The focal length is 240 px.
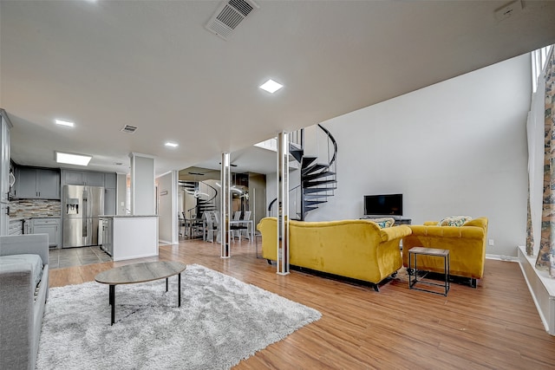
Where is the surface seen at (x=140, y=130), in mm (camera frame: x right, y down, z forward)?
(-2250, -900, 4035)

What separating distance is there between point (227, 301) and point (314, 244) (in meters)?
1.51

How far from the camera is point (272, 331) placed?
6.61 ft

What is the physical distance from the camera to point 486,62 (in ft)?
7.06

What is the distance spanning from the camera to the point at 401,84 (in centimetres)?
254

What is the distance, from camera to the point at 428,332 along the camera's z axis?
2027mm

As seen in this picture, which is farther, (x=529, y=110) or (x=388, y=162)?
(x=388, y=162)

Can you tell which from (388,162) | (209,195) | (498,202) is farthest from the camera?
(209,195)

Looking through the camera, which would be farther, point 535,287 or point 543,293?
point 535,287

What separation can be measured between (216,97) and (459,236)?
11.7 ft

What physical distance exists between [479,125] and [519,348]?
188 inches

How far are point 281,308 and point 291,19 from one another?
249 cm

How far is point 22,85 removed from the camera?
8.20ft

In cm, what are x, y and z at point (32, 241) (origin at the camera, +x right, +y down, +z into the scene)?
(-264, 61, 264)

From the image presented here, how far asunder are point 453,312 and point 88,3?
3.85 meters

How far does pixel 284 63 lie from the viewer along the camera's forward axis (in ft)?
7.11

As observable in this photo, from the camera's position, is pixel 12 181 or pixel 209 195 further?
pixel 209 195

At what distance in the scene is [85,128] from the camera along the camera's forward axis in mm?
3883

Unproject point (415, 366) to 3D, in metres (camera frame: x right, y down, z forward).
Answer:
(0.89, 1.18, 1.58)

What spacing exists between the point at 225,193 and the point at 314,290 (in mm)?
3133

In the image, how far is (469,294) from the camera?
9.59 ft

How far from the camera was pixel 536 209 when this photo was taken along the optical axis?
3.06 metres

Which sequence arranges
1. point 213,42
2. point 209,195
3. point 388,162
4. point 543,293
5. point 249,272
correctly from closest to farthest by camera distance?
point 213,42, point 543,293, point 249,272, point 388,162, point 209,195
